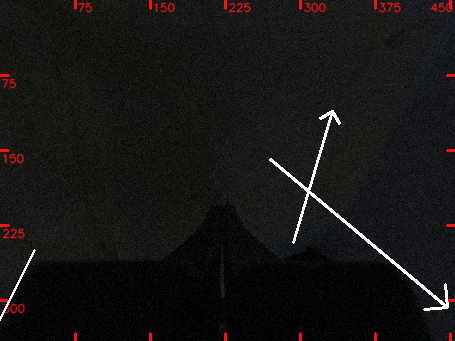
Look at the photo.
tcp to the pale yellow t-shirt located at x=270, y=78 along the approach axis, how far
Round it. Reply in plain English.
Around 9 centimetres to go.
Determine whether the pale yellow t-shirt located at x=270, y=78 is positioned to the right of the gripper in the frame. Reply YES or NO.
YES
